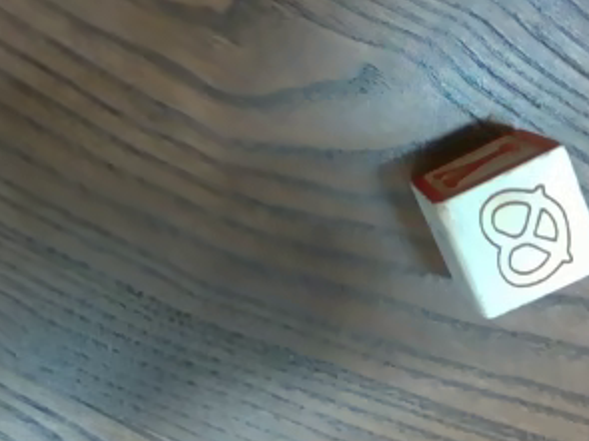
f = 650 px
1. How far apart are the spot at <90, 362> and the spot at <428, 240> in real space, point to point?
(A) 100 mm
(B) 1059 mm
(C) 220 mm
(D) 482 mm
A
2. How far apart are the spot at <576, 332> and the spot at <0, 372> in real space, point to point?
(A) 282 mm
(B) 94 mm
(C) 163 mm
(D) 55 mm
C
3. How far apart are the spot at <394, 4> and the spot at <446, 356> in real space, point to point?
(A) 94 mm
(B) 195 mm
A
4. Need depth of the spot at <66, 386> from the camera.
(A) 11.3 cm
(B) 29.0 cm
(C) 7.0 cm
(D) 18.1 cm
D
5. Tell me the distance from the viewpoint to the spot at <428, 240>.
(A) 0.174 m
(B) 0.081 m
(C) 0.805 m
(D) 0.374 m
A
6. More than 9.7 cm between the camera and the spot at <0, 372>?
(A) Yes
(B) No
A
